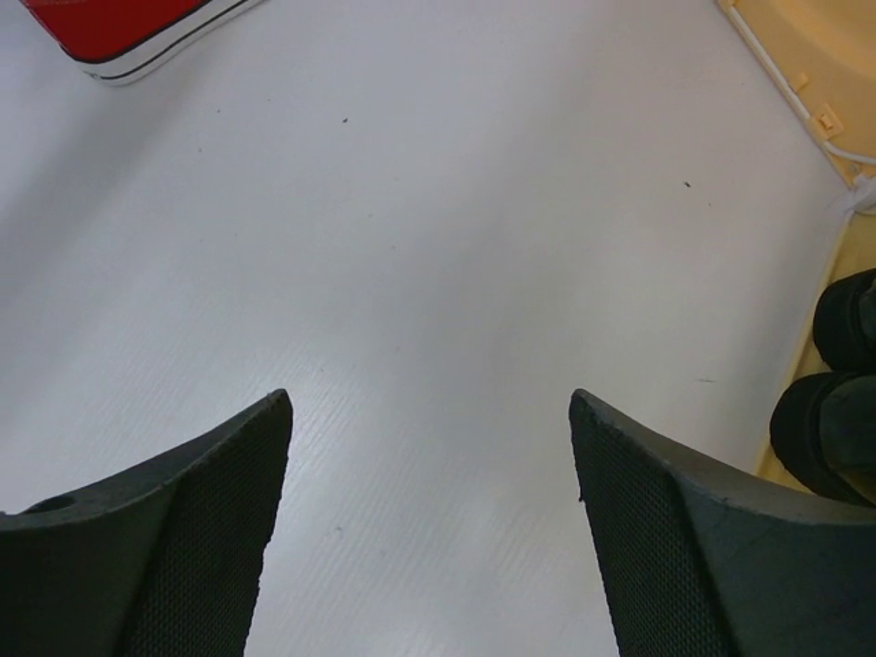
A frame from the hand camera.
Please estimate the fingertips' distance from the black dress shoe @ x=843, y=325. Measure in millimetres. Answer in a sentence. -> I estimate 308 millimetres.
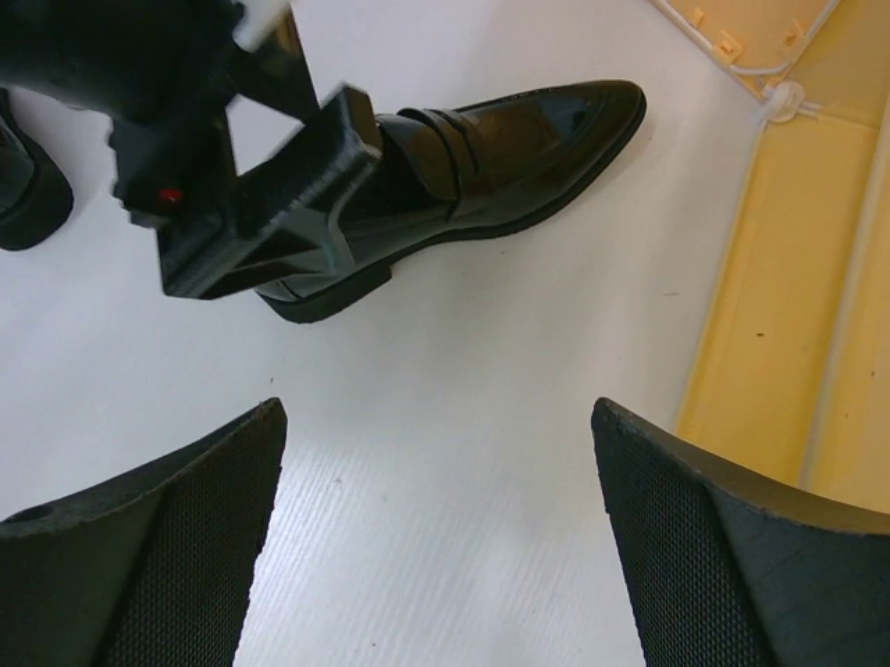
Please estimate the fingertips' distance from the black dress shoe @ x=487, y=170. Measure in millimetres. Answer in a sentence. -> I estimate 236 millimetres.
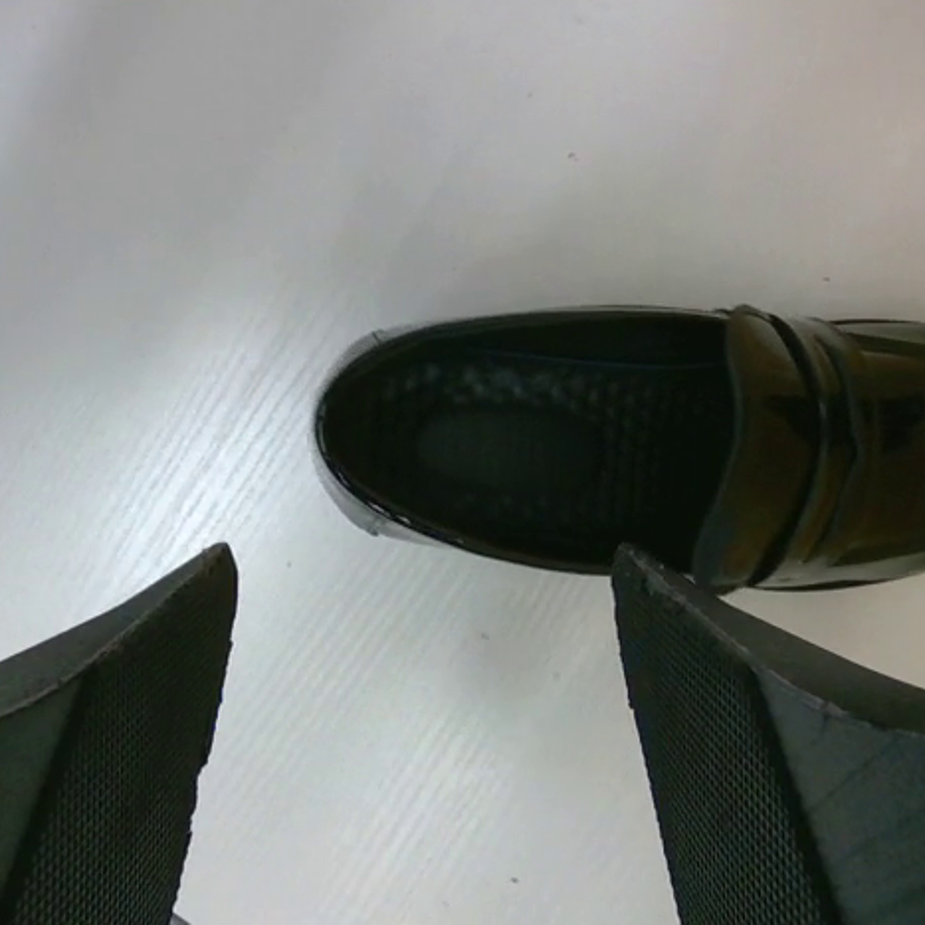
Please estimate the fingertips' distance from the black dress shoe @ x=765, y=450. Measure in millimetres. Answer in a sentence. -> I estimate 130 millimetres.
